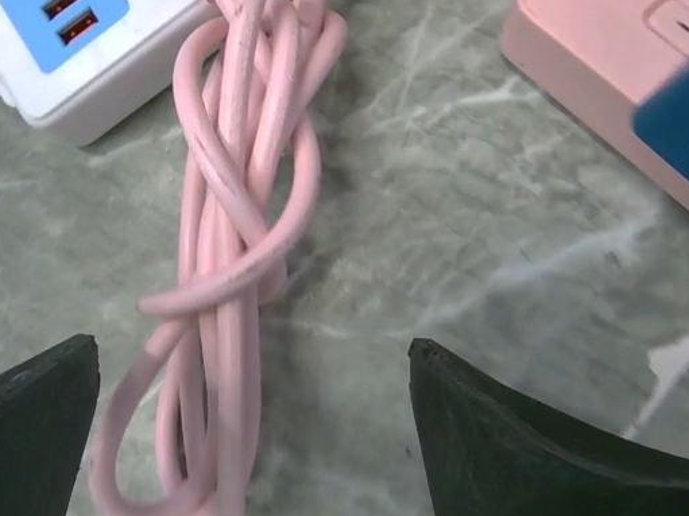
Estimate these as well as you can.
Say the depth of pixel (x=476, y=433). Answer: roughly 4.0 inches
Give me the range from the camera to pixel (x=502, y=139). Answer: roughly 7.5 inches
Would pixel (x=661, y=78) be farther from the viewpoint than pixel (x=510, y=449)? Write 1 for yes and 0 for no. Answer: 1
